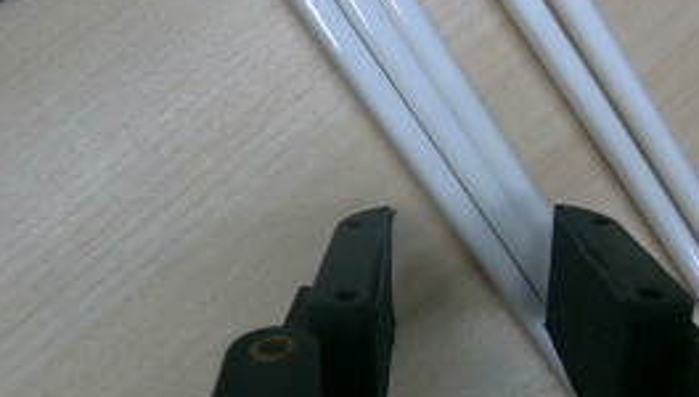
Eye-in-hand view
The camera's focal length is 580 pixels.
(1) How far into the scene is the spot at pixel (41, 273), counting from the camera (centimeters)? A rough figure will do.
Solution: 11 centimeters.
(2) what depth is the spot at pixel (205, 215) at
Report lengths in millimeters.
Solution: 112 millimeters.
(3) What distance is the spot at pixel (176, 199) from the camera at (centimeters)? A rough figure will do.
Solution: 11 centimeters.
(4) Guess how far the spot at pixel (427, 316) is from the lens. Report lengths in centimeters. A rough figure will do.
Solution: 11 centimeters.
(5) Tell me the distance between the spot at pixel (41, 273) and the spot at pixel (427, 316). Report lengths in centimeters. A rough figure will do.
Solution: 7 centimeters.
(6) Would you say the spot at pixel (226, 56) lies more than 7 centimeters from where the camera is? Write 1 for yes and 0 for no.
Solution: 1
